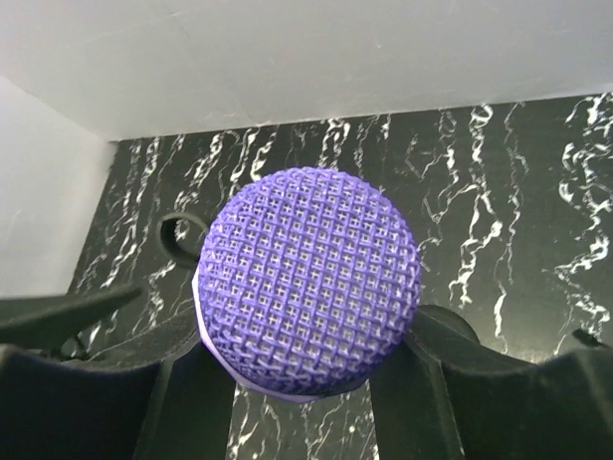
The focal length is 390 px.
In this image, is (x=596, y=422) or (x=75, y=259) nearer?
(x=596, y=422)

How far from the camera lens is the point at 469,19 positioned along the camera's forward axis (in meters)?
0.431

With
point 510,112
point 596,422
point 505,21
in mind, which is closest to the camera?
point 596,422

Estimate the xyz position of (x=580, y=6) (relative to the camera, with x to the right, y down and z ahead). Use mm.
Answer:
(281, -229, 395)

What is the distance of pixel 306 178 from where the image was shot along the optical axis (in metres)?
0.093

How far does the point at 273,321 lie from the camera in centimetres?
8.2

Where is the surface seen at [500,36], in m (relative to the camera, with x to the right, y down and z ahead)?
(0.222, -0.222, 0.444)

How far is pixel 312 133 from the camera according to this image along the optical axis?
0.645 metres

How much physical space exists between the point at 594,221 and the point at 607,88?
17.7cm

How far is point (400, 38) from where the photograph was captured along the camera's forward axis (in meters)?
0.473

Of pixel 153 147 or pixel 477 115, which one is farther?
pixel 153 147

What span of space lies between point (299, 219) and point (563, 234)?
466 millimetres

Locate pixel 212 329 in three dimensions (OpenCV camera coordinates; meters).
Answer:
(-0.020, 0.021, 0.084)

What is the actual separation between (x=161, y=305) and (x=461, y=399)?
0.658m

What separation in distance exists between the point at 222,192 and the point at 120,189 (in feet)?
0.855

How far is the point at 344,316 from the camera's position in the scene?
82 millimetres

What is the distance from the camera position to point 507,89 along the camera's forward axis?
511 mm

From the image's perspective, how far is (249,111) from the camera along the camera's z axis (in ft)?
2.203

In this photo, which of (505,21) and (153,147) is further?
(153,147)

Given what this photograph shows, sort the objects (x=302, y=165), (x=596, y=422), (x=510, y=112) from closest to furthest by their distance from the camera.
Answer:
(x=596, y=422), (x=510, y=112), (x=302, y=165)

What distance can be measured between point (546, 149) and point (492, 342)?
251 mm

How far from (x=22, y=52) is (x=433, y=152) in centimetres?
67.3

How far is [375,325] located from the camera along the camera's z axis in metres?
0.083
